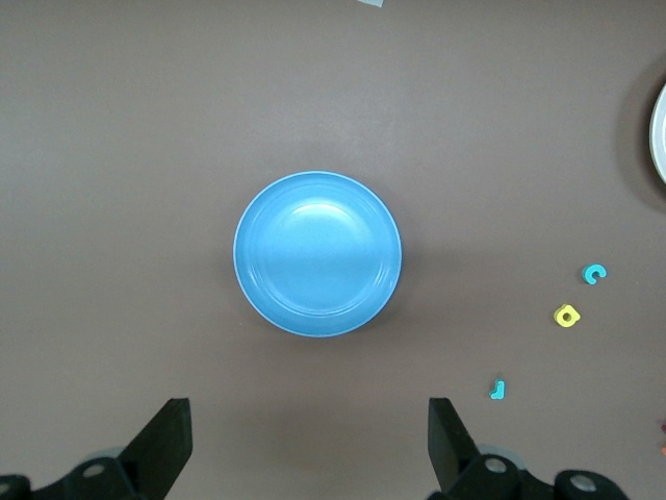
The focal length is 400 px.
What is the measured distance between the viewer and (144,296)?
20.30 inches

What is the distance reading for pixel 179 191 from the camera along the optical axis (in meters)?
0.492

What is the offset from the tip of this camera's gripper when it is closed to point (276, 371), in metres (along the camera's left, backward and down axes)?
(0.068, -0.362, 0.090)

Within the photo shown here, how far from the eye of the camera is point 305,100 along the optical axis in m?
0.469

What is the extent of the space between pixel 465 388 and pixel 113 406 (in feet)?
1.548

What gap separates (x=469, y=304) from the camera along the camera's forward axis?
1.646ft

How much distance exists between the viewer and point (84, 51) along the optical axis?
468 mm

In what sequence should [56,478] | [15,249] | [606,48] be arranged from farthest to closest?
1. [56,478]
2. [15,249]
3. [606,48]

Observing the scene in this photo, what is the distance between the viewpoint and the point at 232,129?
0.477 metres

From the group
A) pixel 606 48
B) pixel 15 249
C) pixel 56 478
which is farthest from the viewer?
pixel 56 478

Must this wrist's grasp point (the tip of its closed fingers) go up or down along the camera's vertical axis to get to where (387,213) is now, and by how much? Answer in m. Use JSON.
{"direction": "up", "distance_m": 0.109}

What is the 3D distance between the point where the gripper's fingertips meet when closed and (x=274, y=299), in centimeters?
34.0

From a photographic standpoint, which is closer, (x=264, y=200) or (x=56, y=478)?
(x=264, y=200)

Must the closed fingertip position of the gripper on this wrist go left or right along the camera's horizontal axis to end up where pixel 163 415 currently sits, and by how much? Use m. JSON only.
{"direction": "left", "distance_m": 0.047}

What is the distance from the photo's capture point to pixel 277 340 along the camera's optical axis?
51.9 cm

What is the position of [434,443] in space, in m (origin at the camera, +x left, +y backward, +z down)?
(-0.034, -0.138, 0.065)

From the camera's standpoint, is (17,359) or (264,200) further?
(17,359)

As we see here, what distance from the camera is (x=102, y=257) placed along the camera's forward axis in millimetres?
509

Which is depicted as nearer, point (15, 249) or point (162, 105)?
point (162, 105)

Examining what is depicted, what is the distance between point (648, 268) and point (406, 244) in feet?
0.975

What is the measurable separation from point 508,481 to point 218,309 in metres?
0.460

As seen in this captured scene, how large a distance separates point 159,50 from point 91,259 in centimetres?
27.0

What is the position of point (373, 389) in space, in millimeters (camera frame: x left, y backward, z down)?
(-48, -525, 175)

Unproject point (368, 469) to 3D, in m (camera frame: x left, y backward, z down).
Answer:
(-0.044, -0.545, 0.292)

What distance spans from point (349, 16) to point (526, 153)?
0.257 meters

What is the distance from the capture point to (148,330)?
0.523 metres

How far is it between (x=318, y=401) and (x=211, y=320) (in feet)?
0.577
